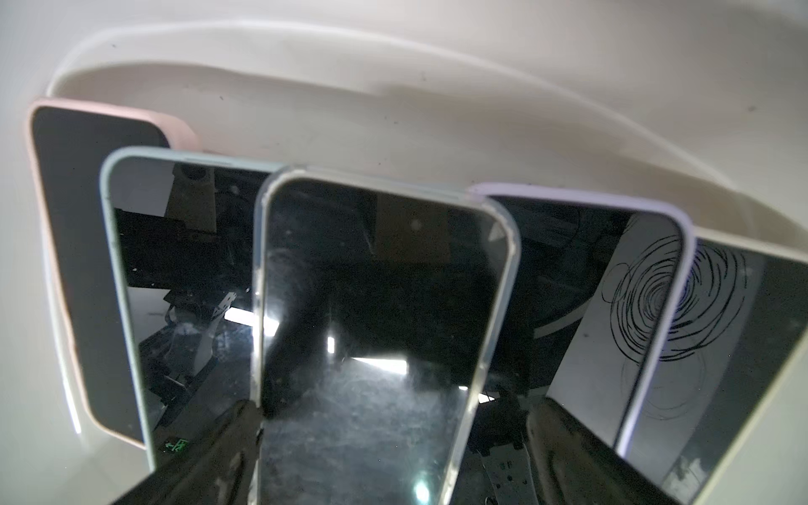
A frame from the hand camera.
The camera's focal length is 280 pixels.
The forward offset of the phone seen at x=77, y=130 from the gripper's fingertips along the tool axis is 4.9 cm.
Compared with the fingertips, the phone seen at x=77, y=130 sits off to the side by 11.9 cm left.
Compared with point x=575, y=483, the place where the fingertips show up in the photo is higher.
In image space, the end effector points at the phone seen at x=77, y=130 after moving up.
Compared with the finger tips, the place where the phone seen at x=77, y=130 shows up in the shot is higher.
